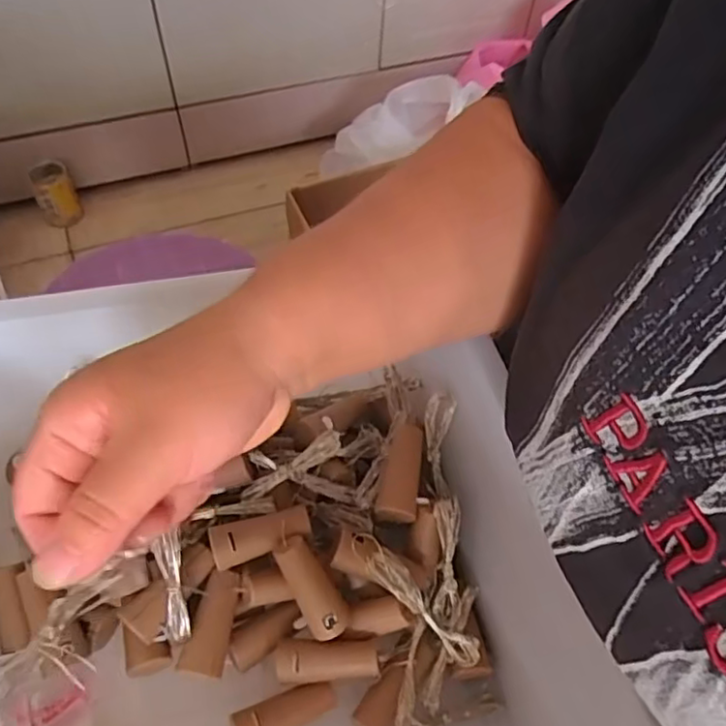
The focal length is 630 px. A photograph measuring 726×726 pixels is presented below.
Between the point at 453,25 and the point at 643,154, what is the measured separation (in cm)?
113.9

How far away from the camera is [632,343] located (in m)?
0.21

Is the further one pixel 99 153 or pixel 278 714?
pixel 99 153

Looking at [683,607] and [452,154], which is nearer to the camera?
[683,607]

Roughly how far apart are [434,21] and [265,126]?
0.37m

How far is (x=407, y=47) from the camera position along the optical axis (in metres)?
1.19

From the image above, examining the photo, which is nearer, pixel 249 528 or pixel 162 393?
pixel 162 393

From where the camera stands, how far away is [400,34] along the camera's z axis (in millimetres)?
1168

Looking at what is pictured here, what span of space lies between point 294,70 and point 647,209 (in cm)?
108.0

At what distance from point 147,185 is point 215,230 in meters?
0.15

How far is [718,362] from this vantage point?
189 millimetres

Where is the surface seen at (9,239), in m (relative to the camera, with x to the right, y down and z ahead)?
(-0.616, -0.215, 1.100)

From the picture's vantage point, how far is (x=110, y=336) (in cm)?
32.7

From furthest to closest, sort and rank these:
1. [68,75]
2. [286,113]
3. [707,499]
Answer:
1. [286,113]
2. [68,75]
3. [707,499]

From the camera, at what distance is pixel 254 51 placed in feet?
3.68

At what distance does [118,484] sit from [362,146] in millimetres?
1032

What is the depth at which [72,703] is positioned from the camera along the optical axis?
30.4 centimetres

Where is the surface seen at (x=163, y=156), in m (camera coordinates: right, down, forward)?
(-0.389, -0.402, 1.228)

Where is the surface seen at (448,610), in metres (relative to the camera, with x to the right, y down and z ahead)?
(0.045, 0.130, 0.332)

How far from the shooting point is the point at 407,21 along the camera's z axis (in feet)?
3.78

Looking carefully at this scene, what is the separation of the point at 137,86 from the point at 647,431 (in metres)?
1.19

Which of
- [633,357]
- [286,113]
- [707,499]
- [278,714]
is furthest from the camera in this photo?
[286,113]

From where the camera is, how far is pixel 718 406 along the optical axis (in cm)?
18.7
